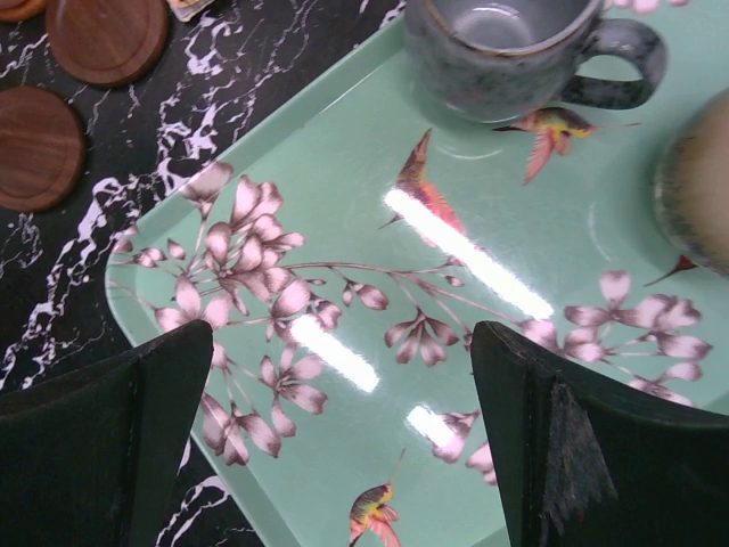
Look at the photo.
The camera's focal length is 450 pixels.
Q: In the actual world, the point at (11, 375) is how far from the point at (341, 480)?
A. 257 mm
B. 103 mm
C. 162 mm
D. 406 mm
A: A
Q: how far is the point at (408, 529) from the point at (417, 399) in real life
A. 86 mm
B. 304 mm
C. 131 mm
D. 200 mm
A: A
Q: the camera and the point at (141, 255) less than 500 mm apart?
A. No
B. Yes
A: B
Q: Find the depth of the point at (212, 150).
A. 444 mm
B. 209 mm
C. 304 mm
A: C
